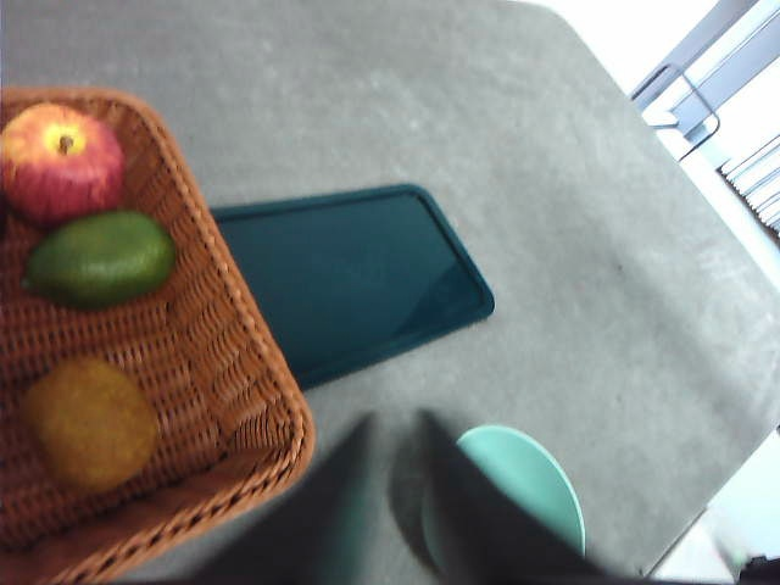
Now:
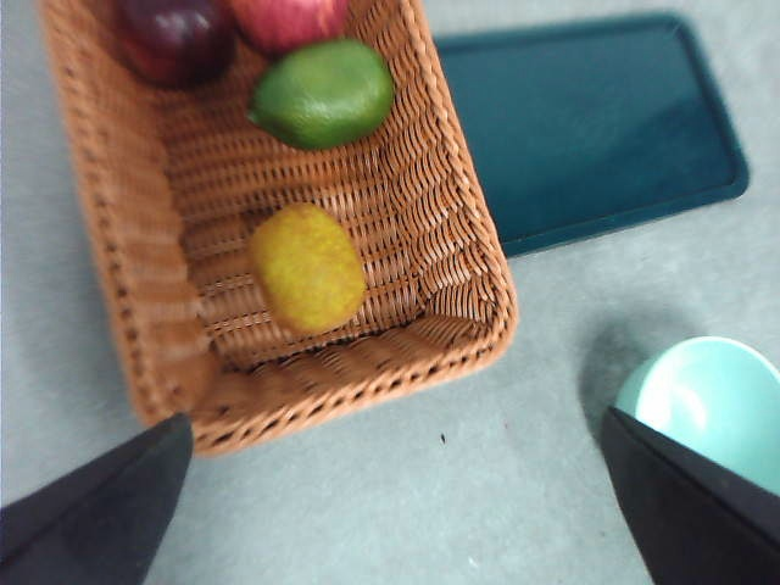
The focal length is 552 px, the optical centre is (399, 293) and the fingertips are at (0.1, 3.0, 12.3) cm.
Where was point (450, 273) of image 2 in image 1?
[247, 408]
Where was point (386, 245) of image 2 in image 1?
[180, 392]
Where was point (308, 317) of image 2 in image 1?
[93, 469]
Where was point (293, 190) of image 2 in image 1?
[74, 352]
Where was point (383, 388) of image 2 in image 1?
[181, 527]
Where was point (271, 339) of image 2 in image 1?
[52, 508]
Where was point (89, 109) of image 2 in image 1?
out of view
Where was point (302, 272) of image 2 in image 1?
[83, 422]
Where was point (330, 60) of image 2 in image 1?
[107, 227]
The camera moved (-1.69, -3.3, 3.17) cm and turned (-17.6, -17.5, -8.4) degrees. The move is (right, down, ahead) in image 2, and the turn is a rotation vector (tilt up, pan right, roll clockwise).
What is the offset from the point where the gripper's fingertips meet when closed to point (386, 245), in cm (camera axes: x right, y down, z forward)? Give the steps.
In image 1: (180, 392)
Lens distortion: small
With the camera's turn undone = (180, 392) rotated by (17.6, 17.5, 8.4) degrees = (361, 200)
Disparity in y = 200 - 245 = -45 px
Pixels from centre = 200 - 293 = -93 px
Depth = (focal length * move down - pixels from centre * move ahead) / disparity = (552 * (-3.3) - (-93) * 3.17) / (-45) = (-1821.6 - (-294.81)) / (-45) = -1526.79 / (-45) = 33.9 cm
Right of the camera = (x - centre x) * depth / focal length = (386 - 399) * 33.9 / 552 = -0.8 cm
Down from the camera = (y - centre y) * depth / focal length = (245 - 293) * 33.9 / 552 = -2.9 cm
From the fingertips = (right, down, depth) - fingertips = (-0.8, -2.9, 33.9) - (0.1, 3.0, 12.3) = (-0.9, -5.9, 21.6) cm
Is that point where the fingertips would close? no
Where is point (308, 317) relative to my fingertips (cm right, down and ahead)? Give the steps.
In image 1: (93, 469)
Lens distortion: small
With the camera's turn undone = (93, 469) rotated by (17.6, 17.5, 8.4) degrees = (287, 256)
Disparity in y = 256 - 317 = -61 px
Pixels from centre = 256 - 293 = -37 px
Depth = (focal length * move down - pixels from centre * move ahead) / disparity = (552 * (-3.3) - (-37) * 3.17) / (-61) = (-1821.6 - (-117.29)) / (-61) = -1704.31 / (-61) = 27.9 cm
Right of the camera = (x - centre x) * depth / focal length = (308 - 399) * 27.9 / 552 = -4.6 cm
Down from the camera = (y - centre y) * depth / focal length = (317 - 293) * 27.9 / 552 = 1.2 cm
From the fingertips = (right, down, depth) - fingertips = (-4.6, 1.2, 27.9) - (0.1, 3.0, 12.3) = (-4.7, -1.8, 15.6) cm
Is that point where the fingertips would close? no
